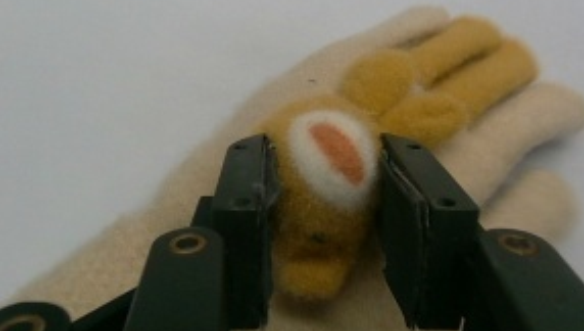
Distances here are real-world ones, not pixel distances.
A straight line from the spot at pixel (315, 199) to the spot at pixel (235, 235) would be 2.3cm long.
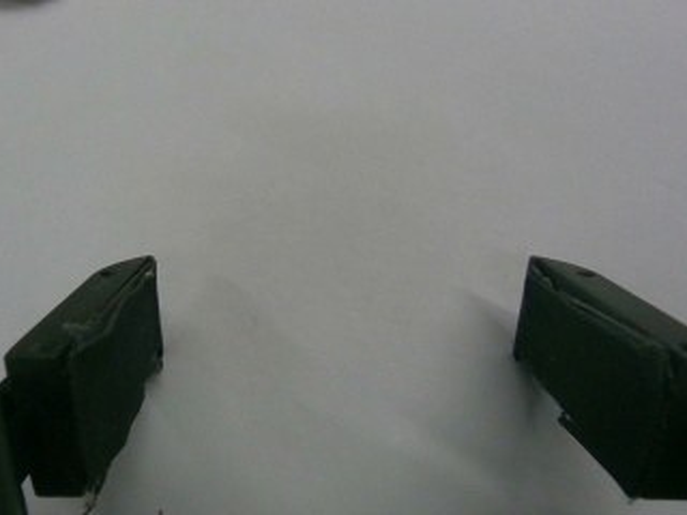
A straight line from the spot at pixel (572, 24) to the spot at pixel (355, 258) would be 12.7cm long.
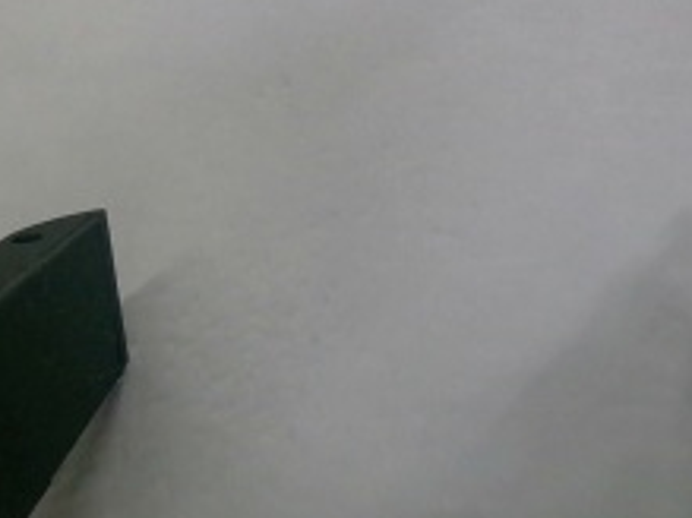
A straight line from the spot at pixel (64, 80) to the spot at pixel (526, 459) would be 9.8cm long.
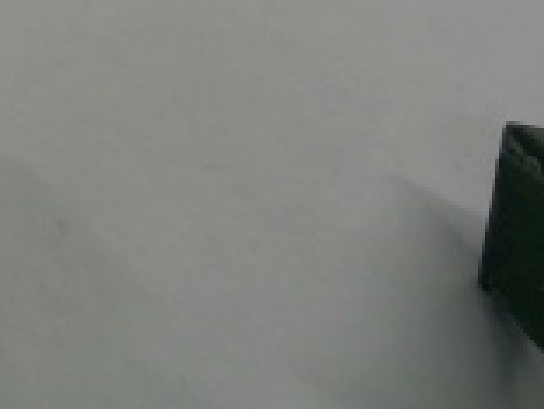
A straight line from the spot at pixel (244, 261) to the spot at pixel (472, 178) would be 3.8cm long.
